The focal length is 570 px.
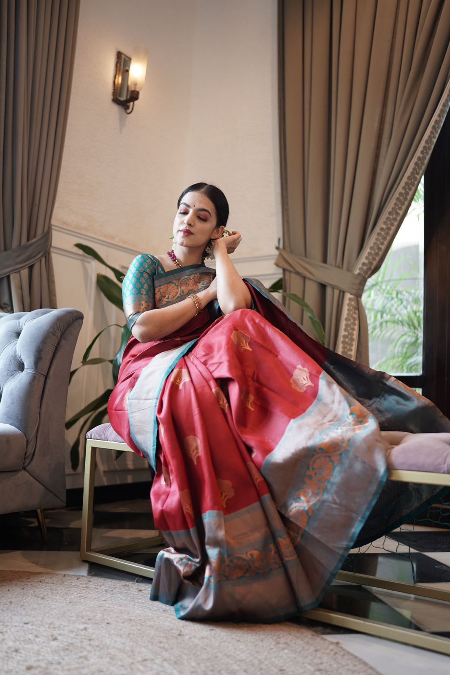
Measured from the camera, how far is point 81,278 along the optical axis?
118 inches

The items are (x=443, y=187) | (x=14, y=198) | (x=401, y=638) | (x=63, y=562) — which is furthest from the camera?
(x=443, y=187)

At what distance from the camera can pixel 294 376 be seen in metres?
1.49

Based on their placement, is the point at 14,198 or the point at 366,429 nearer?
the point at 366,429

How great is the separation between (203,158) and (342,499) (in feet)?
9.61

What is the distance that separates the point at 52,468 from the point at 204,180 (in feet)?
7.49

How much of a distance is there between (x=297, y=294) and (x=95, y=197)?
1.24 meters

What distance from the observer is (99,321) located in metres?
3.11

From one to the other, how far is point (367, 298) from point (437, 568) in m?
1.68

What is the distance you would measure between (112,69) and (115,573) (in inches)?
107

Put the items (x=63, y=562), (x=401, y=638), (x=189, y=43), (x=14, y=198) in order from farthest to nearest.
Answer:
(x=189, y=43)
(x=14, y=198)
(x=63, y=562)
(x=401, y=638)

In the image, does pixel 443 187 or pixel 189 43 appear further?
pixel 189 43

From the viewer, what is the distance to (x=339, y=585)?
1.69 metres

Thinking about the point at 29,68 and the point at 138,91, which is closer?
the point at 29,68

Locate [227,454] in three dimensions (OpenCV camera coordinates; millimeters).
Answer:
(7, 293, 1428)

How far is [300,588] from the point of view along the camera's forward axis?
1.31 metres

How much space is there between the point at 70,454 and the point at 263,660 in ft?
5.82

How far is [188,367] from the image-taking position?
1.61 meters

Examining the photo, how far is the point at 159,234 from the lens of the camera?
359 cm

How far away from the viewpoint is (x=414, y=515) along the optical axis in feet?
5.15

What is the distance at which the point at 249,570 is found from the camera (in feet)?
4.30

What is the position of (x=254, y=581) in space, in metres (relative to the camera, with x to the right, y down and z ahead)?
(0.07, 0.56, 1.31)

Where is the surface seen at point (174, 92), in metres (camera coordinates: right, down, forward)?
(-0.33, -1.60, 3.71)
